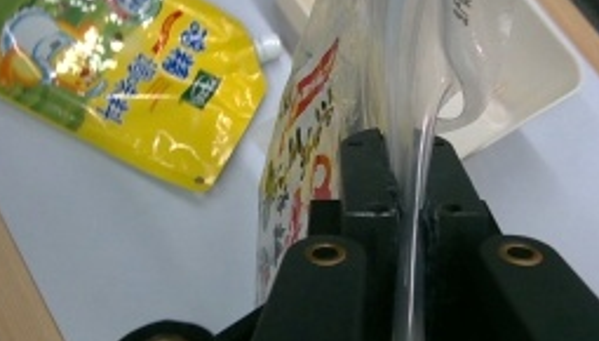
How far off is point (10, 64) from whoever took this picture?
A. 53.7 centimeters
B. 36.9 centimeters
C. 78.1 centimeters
B.
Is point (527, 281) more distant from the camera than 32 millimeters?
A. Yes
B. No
A.
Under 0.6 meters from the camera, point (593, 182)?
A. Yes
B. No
A.
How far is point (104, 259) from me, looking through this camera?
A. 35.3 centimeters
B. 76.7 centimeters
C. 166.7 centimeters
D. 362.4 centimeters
A.
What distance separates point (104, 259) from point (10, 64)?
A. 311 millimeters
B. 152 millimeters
B.
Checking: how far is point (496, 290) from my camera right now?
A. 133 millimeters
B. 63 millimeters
B.
